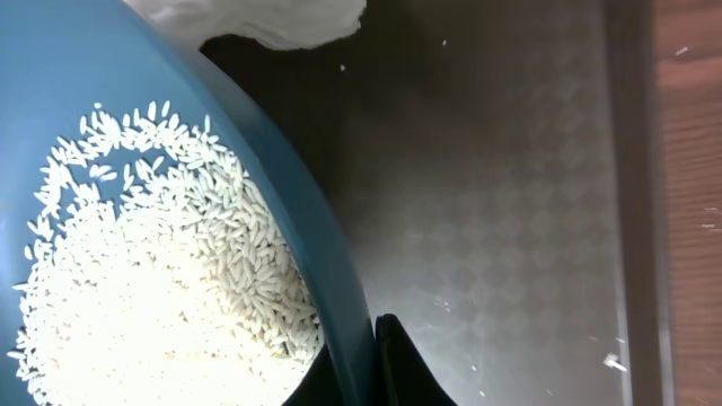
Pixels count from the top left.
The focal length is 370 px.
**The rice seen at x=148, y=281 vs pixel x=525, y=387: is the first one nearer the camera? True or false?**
True

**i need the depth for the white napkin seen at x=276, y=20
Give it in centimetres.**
19.5 centimetres

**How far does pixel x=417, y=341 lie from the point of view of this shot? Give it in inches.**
8.0 inches

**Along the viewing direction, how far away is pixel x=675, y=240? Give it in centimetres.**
19.1 centimetres

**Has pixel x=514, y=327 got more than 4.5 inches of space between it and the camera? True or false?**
True

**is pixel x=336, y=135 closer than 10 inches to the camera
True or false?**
True

